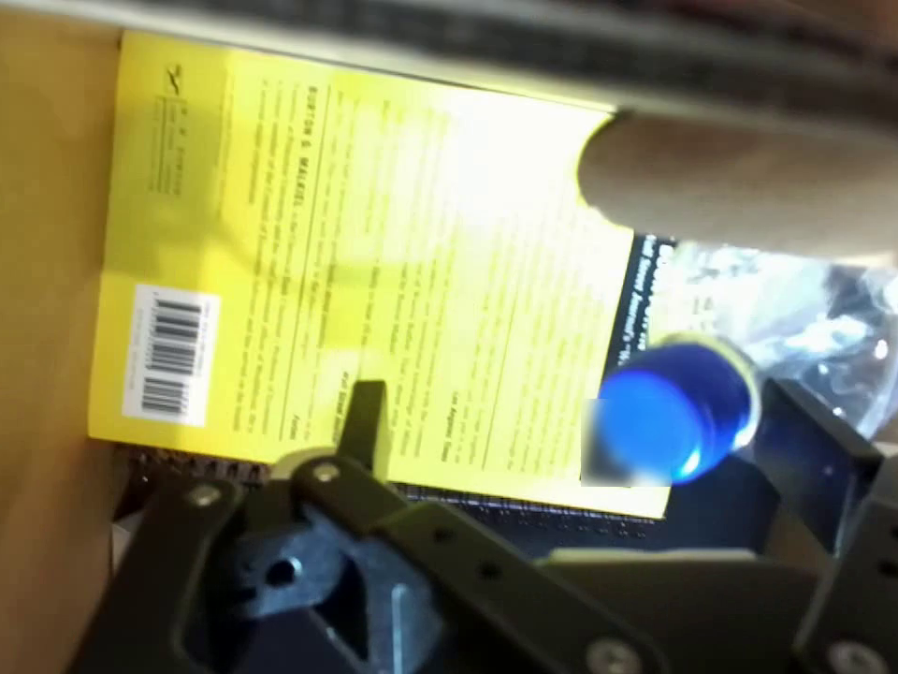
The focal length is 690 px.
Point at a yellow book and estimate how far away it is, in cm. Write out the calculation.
Location: (369, 262)
Edge pixels: (106, 234), (615, 308)
Size in the image = √((615 - 106)² + (308 - 234)²) = 514 px
True size ≈ 17.5 cm
Distance from the camera = focal length · true size / size in the image = 690 · 17.5 / 514 = 23.5 cm
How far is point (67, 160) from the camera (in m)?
0.185
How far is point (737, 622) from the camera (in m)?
0.085
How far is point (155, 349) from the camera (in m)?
0.238
